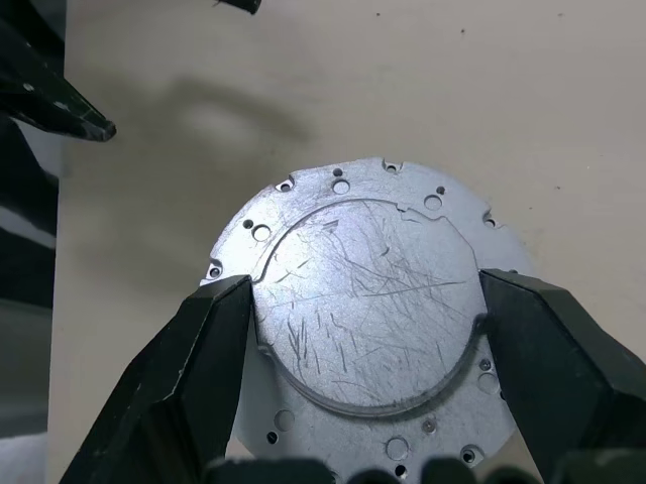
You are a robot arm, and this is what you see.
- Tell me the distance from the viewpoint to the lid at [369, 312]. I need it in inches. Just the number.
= 3.8
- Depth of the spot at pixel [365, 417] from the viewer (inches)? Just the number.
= 3.5
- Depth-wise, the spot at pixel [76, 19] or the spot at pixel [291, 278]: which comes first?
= spot at pixel [291, 278]
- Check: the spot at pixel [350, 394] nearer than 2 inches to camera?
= No.
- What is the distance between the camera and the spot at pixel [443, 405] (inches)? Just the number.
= 3.5
